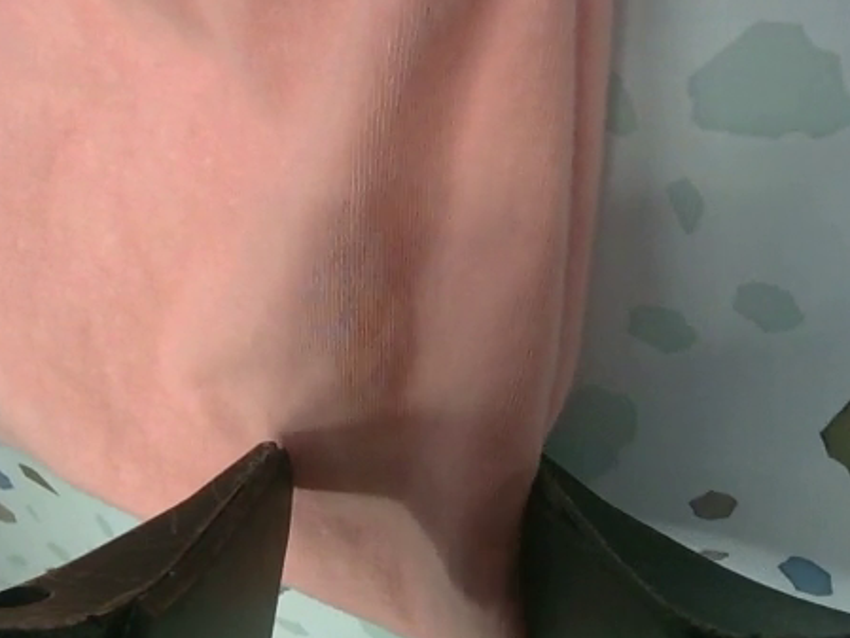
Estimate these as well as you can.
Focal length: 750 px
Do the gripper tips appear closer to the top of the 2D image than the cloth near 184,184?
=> no
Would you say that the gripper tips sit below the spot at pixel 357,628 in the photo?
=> no
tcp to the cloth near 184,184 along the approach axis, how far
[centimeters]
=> 3.2 cm
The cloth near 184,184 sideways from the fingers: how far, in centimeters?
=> 3.9 cm left
